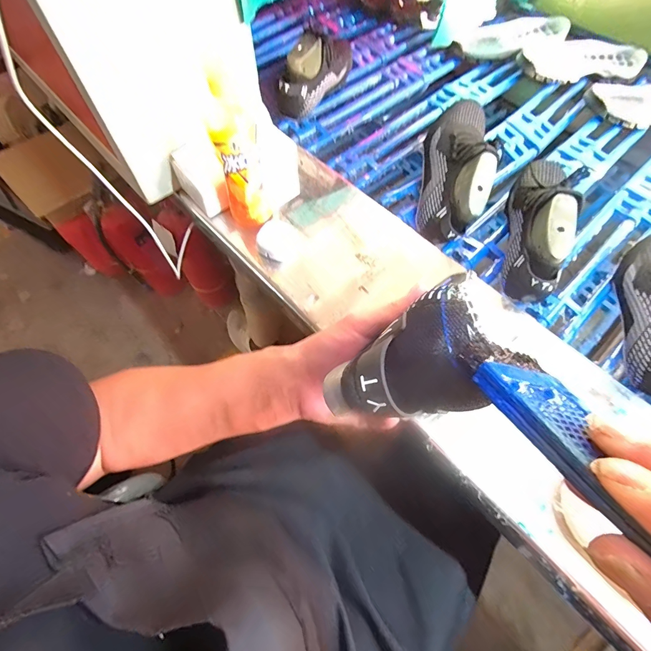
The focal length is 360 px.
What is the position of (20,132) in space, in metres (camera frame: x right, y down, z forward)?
(-0.887, -0.562, 1.051)

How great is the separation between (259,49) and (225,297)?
30.49 inches

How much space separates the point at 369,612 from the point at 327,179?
645mm

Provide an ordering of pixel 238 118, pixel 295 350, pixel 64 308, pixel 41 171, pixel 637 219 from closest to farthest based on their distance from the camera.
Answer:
1. pixel 295 350
2. pixel 238 118
3. pixel 637 219
4. pixel 41 171
5. pixel 64 308

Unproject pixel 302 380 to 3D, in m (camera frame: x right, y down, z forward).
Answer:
(-0.020, 0.048, 0.314)

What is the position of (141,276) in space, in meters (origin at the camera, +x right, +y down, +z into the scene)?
(-0.660, -0.176, 1.298)

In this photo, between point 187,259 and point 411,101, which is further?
point 187,259

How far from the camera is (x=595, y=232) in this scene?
0.63 meters

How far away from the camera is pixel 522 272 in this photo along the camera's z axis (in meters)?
0.50

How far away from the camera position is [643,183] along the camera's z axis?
2.214 feet

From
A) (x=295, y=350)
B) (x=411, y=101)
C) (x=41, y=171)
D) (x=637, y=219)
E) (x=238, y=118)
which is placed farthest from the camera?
(x=41, y=171)

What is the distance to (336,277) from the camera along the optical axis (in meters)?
0.53

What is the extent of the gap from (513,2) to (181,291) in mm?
1397

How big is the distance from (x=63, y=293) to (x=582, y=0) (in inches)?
77.05

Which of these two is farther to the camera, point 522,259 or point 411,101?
point 411,101

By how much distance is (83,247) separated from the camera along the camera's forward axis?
1.30 metres

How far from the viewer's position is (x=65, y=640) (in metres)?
0.16

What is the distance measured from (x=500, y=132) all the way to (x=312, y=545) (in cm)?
84.2

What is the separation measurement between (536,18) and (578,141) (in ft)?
1.34

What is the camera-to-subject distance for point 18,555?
22.0cm

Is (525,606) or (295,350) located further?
(525,606)

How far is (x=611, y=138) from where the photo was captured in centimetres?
74.7

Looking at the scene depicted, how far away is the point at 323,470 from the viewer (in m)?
0.60
